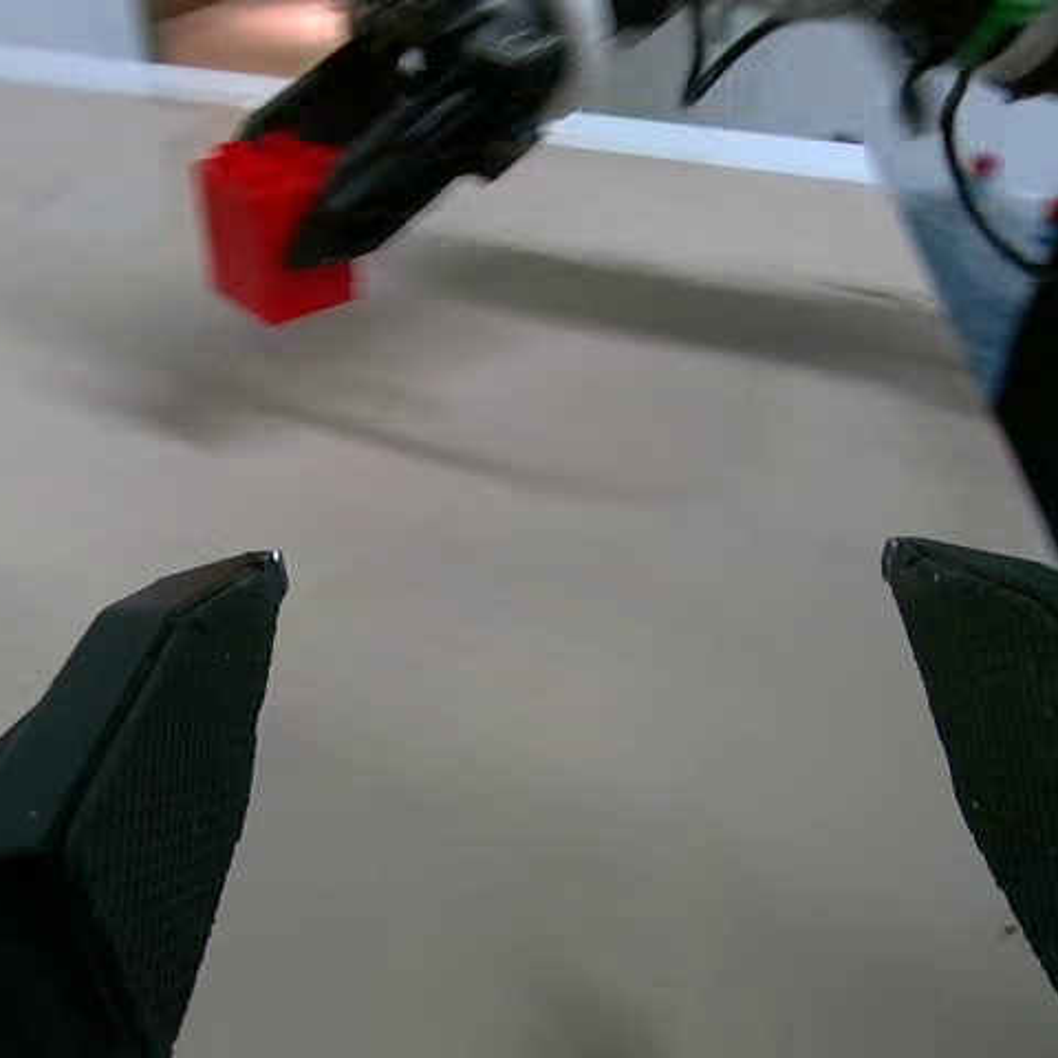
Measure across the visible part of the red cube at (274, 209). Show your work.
Physical size ≈ 5.8 cm
Opposite edges: (263, 137), (291, 320)
Apparent size = sqrt((291 - 263)^2 + (320 - 137)^2) = 185 px
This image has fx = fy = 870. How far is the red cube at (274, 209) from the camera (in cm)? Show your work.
Distance from the camera = focal length * physical size / apparent size = 870 * 5.8 / 185 = 27.3 cm
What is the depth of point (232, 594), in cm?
8.5
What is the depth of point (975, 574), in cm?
8.5
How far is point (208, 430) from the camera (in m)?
0.30
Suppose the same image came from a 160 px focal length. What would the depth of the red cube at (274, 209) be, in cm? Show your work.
Distance from the camera = focal length * physical size / apparent size = 160 * 5.8 / 185 = 5.0 cm
